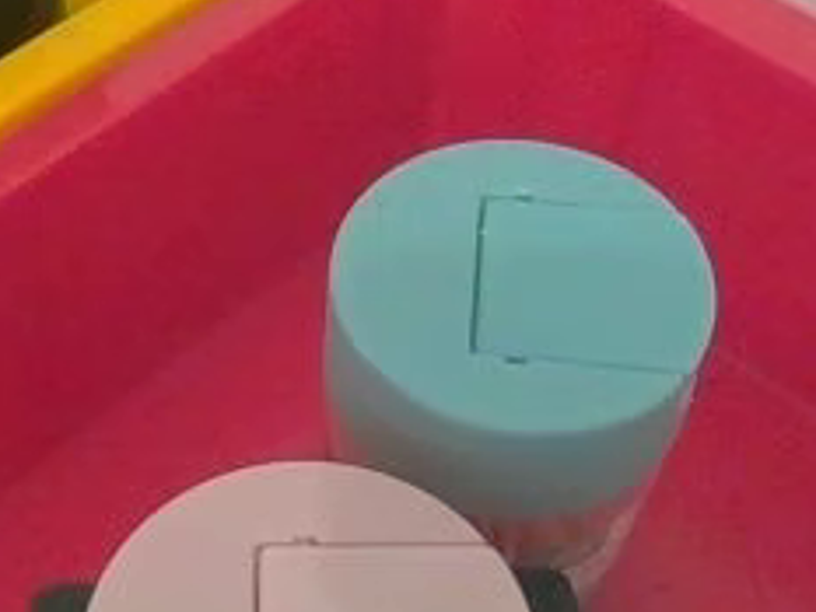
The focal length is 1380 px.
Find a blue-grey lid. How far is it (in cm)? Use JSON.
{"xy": [516, 288], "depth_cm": 16.2}
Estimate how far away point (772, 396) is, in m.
0.25
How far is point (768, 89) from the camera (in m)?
0.23
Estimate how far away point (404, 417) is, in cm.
15.8
